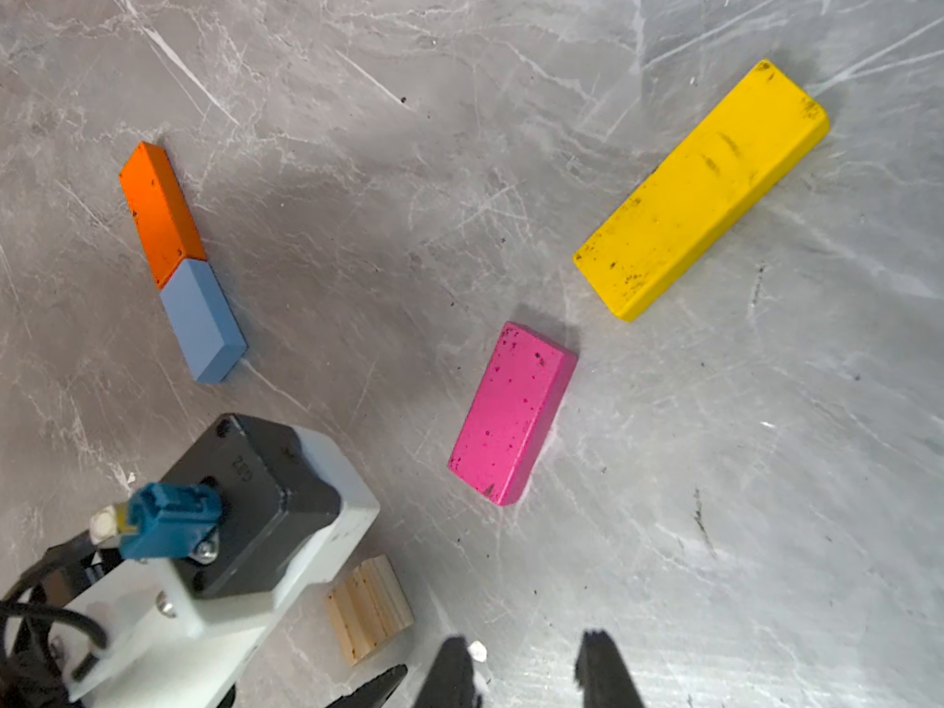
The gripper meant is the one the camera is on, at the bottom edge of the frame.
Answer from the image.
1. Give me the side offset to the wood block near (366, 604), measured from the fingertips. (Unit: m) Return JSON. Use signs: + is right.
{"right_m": -0.069}
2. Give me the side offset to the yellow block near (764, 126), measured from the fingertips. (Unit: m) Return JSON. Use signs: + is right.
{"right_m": 0.075}
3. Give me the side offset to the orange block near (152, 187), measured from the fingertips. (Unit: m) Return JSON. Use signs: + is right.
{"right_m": -0.226}
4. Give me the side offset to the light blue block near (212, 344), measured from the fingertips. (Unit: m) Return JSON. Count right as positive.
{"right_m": -0.167}
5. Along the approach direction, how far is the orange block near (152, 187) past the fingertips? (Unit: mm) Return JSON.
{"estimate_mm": 295}
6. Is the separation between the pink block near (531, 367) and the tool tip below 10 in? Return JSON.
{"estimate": true}
